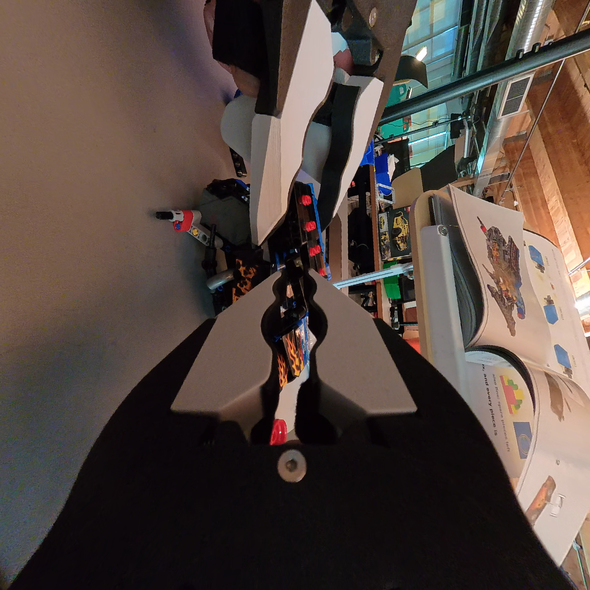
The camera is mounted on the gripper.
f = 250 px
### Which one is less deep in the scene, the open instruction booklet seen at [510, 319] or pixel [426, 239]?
open instruction booklet seen at [510, 319]

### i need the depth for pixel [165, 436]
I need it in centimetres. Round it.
6

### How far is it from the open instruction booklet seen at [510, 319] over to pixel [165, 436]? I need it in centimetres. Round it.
29

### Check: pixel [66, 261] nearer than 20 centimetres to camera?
Yes

